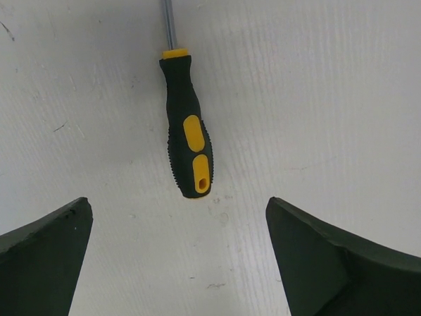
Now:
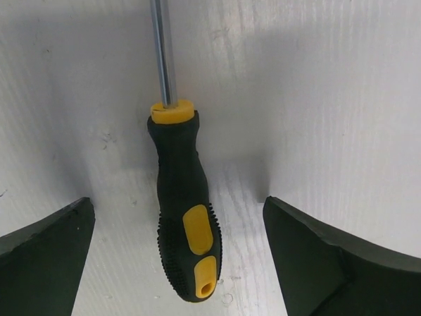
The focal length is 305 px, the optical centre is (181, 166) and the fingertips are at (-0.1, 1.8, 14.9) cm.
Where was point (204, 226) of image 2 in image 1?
[198, 131]
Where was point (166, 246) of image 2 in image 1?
[173, 149]
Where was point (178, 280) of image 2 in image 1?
[182, 175]
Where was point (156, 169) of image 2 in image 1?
[165, 95]
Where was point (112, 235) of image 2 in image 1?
[138, 158]
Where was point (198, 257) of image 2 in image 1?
[194, 154]
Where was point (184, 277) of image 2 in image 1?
[186, 171]
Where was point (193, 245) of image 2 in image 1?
[191, 144]
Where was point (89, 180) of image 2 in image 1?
[122, 111]
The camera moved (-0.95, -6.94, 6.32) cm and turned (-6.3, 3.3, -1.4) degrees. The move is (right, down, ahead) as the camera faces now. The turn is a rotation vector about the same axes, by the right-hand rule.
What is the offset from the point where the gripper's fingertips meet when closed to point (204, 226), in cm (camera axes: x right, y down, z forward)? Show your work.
Same point in image 1: (198, 131)
Lens distortion: small
With the camera's turn undone = (198, 131) rotated by (6.3, -3.3, 1.4) degrees = (182, 97)
Parallax in y = 97 − 226 = -129 px
Pixels from centre = 97 − 166 = -69 px
Depth = (focal length × move down − pixels from centre × move ahead) ÷ parallax = (305 × (-6.94) − (-69) × 6.32) ÷ (-129) = (-2116.7 − (-436.08)) ÷ (-129) = -1680.62 ÷ (-129) = 13.0 cm
Right of the camera = (x − centre x) × depth ÷ focal length = (204 − 181) × 13.0 ÷ 305 = 1.0 cm
Down from the camera = (y − centre y) × depth ÷ focal length = (226 − 166) × 13.0 ÷ 305 = 2.6 cm
From the fingertips = (right, down, depth) − fingertips = (1.0, 2.6, 13.0) − (-0.1, 1.8, 14.9) = (1.1, 0.8, -1.9) cm
Between the fingers? yes
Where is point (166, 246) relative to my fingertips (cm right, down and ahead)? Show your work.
Same point in image 1: (173, 149)
Lens distortion: small
With the camera's turn undone = (173, 149) rotated by (6.3, -3.3, 1.4) degrees = (156, 114)
Parallax in y = 114 − 246 = -132 px
Pixels from centre = 114 − 166 = -52 px
Depth = (focal length × move down − pixels from centre × move ahead) ÷ parallax = (305 × (-6.94) − (-52) × 6.32) ÷ (-132) = (-2116.7 − (-328.64)) ÷ (-132) = -1788.06 ÷ (-132) = 13.5 cm
Right of the camera = (x − centre x) × depth ÷ focal length = (166 − 181) × 13.5 ÷ 305 = -0.7 cm
Down from the camera = (y − centre y) × depth ÷ focal length = (246 − 166) × 13.5 ÷ 305 = 3.5 cm
From the fingertips = (right, down, depth) − fingertips = (-0.7, 3.5, 13.5) − (-0.1, 1.8, 14.9) = (-0.6, 1.7, -1.4) cm
Between the fingers? yes
